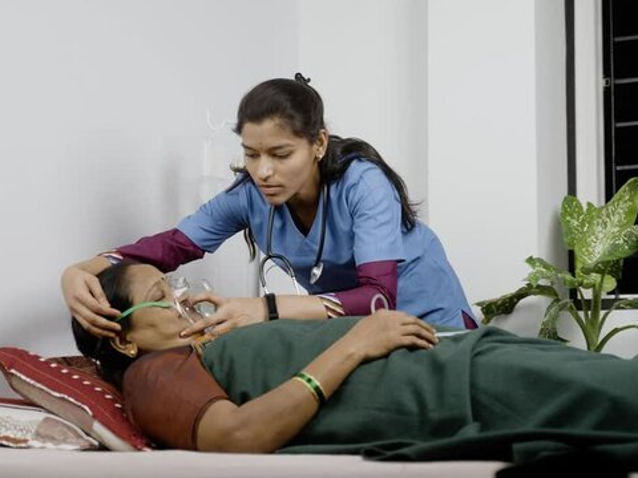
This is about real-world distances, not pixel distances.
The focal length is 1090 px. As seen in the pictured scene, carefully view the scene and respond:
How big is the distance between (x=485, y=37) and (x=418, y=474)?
2.41 metres

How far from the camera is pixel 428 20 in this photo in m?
3.71

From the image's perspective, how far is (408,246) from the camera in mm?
2749

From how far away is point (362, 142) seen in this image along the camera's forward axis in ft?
8.92

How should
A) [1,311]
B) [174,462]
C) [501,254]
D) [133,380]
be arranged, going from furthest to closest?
1. [501,254]
2. [1,311]
3. [133,380]
4. [174,462]

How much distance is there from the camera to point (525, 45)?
140 inches

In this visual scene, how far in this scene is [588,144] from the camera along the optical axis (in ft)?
12.5

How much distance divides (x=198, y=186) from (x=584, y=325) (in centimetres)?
127

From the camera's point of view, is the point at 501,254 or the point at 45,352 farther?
the point at 501,254

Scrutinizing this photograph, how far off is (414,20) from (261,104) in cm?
147

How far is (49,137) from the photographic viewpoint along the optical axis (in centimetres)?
264

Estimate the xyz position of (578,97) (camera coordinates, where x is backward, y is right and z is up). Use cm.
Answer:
(-384, 92, 50)

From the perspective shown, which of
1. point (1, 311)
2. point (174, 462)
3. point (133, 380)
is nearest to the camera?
point (174, 462)

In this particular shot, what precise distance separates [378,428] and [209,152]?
5.13ft

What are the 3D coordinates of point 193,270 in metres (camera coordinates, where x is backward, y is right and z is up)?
(-3.18, -0.37, -0.09)

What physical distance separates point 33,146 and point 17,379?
0.75 meters

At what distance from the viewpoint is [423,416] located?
5.98 ft

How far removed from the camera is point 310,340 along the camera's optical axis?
199cm

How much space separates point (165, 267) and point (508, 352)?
1052 millimetres

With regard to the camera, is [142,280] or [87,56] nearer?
[142,280]

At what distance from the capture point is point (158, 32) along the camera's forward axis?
312 cm

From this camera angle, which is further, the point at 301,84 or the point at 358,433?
the point at 301,84

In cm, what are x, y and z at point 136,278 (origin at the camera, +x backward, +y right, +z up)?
(-216, -36, -8)
